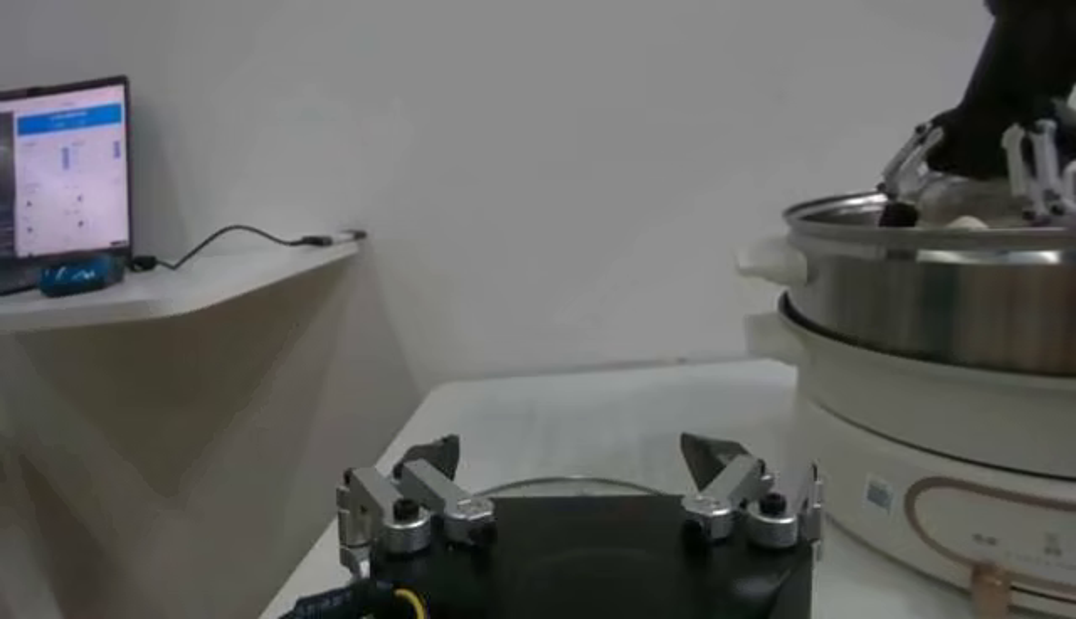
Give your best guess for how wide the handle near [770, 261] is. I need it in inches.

1.8 in

